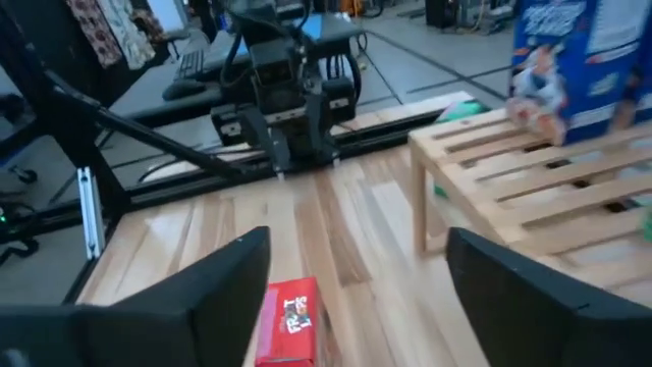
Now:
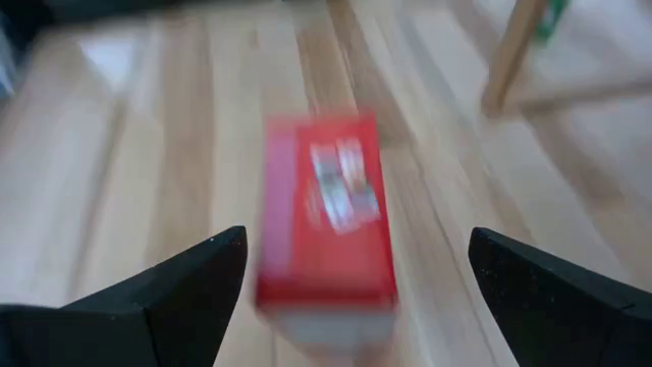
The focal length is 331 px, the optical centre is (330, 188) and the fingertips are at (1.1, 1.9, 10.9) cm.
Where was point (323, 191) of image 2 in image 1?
[287, 318]
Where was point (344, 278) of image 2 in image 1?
[293, 356]
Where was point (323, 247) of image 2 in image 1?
[284, 339]
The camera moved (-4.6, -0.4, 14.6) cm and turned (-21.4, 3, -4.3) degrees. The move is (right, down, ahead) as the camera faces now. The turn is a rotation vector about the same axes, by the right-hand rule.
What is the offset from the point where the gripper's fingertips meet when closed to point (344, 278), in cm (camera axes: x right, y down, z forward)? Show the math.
Match in image 1: (293, 356)
Lens distortion: small
Corrected for the turn = (293, 356) rotated by (21.4, -3, 4.3) degrees = (273, 217)
Disparity in x = 273 − 344 = -71 px
Pixels from centre = 273 − 330 = -57 px
Depth = (focal length × move right − pixels from centre × move ahead) ÷ disparity = (331 × (-4.6) − (-57) × 14.6) ÷ (-71) = (-1522.6 − (-832.2)) ÷ (-71) = -690.4 ÷ (-71) = 9.7 cm
Right of the camera = (x − centre x) × depth ÷ focal length = (344 − 330) × 9.7 ÷ 331 = 0.4 cm
Down from the camera = (y − centre y) × depth ÷ focal length = (278 − 188) × 9.7 ÷ 331 = 2.6 cm
From the fingertips = (right, down, depth) − fingertips = (0.4, 2.6, 9.7) − (1.1, 1.9, 10.9) = (-0.7, 0.7, -1.2) cm
Between the fingers? yes
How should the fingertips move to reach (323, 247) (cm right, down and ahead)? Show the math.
Match in image 1: (284, 339)
Lens distortion: small
Corrected for the turn = (284, 339) rotated by (21.4, -3, 4.3) degrees = (265, 203)
Disparity in x = 265 − 323 = -58 px
Pixels from centre = 265 − 330 = -65 px
Depth = (focal length × move right − pixels from centre × move ahead) ÷ disparity = (331 × (-4.6) − (-65) × 14.6) ÷ (-58) = (-1522.6 − (-949)) ÷ (-58) = -573.6 ÷ (-58) = 9.9 cm
Right of the camera = (x − centre x) × depth ÷ focal length = (323 − 330) × 9.9 ÷ 331 = -0.2 cm
Down from the camera = (y − centre y) × depth ÷ focal length = (247 − 188) × 9.9 ÷ 331 = 1.8 cm
From the fingertips = (right, down, depth) − fingertips = (-0.2, 1.8, 9.9) − (1.1, 1.9, 10.9) = (-1.3, -0.1, -1.0) cm
Between the fingers? yes
